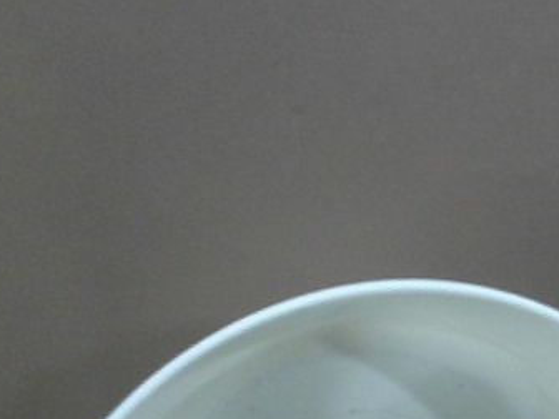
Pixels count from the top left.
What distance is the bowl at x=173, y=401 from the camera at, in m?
0.157 m
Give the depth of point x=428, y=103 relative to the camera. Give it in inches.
6.5 in
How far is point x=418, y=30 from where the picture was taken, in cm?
16.4 cm
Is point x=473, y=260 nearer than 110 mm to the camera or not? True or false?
false
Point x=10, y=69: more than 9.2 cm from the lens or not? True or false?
true
